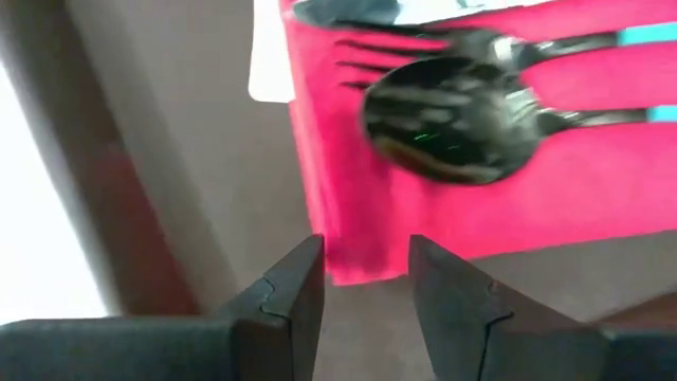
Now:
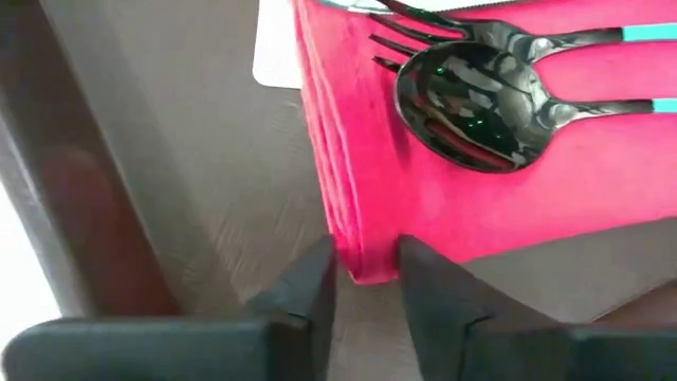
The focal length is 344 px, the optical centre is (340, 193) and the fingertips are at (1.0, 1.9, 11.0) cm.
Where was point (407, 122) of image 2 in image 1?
[374, 141]
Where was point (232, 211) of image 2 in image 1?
[232, 210]
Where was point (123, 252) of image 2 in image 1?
[142, 243]
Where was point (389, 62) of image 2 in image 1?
[362, 83]
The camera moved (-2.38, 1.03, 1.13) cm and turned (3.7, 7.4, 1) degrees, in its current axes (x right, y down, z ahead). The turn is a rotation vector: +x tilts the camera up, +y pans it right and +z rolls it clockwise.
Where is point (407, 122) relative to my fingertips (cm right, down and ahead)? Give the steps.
Match in image 1: (374, 141)
Lens distortion: small
With the camera's turn undone = (374, 141) rotated by (-3.7, -7.4, -1) degrees = (329, 164)
Shift in x = 329 − 407 = -78 px
Pixels from centre = 329 − 340 = -11 px
Depth = (focal length × move right − pixels from centre × move ahead) / shift = (344 × (-2.38) − (-11) × 1.13) / (-78) = (-818.72 − (-12.43)) / (-78) = -806.29 / (-78) = 10.3 cm
Right of the camera = (x − centre x) × depth / focal length = (407 − 340) × 10.3 / 344 = 2.0 cm
Down from the camera = (y − centre y) × depth / focal length = (122 − 193) × 10.3 / 344 = -2.1 cm
Offset = (right, down, depth) − fingertips = (2.0, -2.1, 10.3) − (1.0, 1.9, 11.0) = (1.0, -4.0, -0.7) cm
Between the fingers? no
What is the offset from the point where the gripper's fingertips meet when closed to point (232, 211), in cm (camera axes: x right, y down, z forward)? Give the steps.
Match in image 1: (232, 210)
Lens distortion: small
With the camera's turn undone = (232, 210) rotated by (-3.7, -7.4, -1) degrees = (181, 236)
Shift in x = 181 − 232 = -51 px
Pixels from centre = 181 − 340 = -159 px
Depth = (focal length × move right − pixels from centre × move ahead) / shift = (344 × (-2.38) − (-159) × 1.13) / (-51) = (-818.72 − (-179.67)) / (-51) = -639.05 / (-51) = 12.5 cm
Right of the camera = (x − centre x) × depth / focal length = (232 − 340) × 12.5 / 344 = -3.9 cm
Down from the camera = (y − centre y) × depth / focal length = (211 − 193) × 12.5 / 344 = 0.7 cm
Offset = (right, down, depth) − fingertips = (-3.9, 0.7, 12.5) − (1.0, 1.9, 11.0) = (-4.9, -1.2, 1.5) cm
Between the fingers? no
